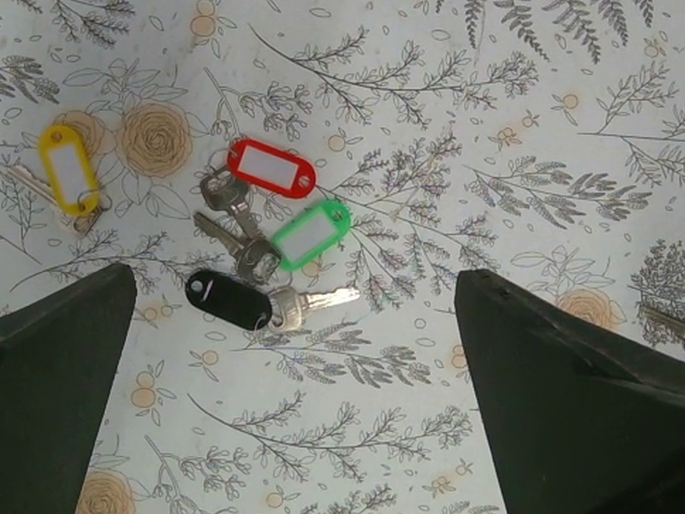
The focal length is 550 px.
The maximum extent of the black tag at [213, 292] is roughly 5 cm.
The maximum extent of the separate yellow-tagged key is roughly 5 cm.
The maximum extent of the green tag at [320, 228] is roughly 4 cm.
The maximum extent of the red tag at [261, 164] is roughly 5 cm.
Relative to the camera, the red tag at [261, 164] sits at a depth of 29 cm.
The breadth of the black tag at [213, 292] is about 2 cm.
